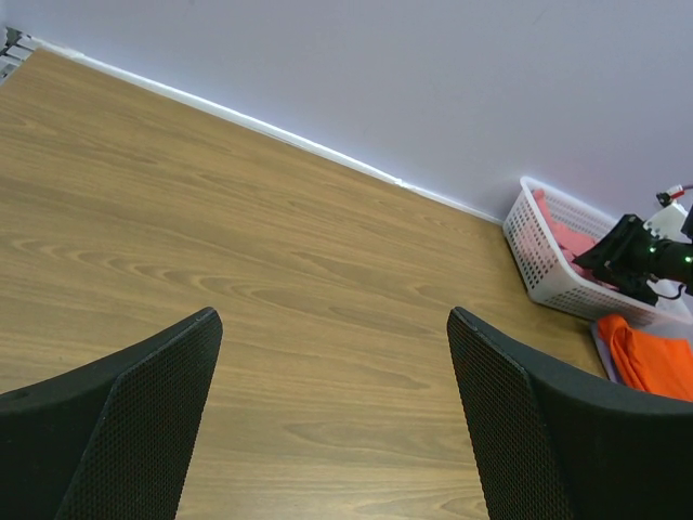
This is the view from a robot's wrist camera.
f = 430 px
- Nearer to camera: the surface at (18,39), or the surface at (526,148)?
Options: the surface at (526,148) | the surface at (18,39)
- the surface at (18,39)
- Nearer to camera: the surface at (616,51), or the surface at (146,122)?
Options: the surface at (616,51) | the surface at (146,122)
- the surface at (146,122)
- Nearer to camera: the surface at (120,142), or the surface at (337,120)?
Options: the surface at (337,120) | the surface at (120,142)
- the surface at (120,142)
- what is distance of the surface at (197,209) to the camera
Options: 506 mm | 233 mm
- 506 mm
